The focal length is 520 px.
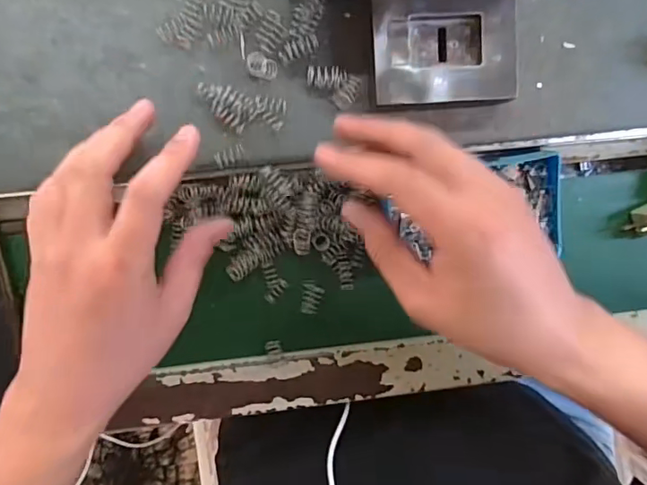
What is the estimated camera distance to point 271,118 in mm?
307

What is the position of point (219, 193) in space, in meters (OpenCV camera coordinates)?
(-0.066, -0.031, 0.332)

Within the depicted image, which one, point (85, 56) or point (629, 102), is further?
point (629, 102)

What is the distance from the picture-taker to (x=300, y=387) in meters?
0.36

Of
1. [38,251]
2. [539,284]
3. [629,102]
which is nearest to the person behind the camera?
[539,284]

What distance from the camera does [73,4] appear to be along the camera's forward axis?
295mm

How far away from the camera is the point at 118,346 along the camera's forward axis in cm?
26.0

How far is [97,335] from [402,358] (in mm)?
204

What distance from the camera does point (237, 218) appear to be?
33.1 cm

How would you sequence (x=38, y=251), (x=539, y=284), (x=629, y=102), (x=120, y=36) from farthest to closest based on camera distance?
(x=629, y=102) → (x=120, y=36) → (x=38, y=251) → (x=539, y=284)

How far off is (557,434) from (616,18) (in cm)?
27.7

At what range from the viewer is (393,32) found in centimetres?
28.8

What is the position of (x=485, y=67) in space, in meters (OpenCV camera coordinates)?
(0.090, -0.098, 0.292)

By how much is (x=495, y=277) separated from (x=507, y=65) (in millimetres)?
136

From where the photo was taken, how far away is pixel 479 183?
0.23m

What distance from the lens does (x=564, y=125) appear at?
1.082 feet

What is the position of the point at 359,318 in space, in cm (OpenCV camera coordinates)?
(2.5, 5.3, 36.4)

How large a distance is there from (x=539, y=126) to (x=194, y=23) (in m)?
0.21

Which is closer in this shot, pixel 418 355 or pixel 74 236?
pixel 74 236

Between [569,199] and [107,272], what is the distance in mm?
303

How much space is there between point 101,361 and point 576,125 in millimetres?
308

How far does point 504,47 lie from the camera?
292 mm

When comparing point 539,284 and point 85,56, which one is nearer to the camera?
point 539,284
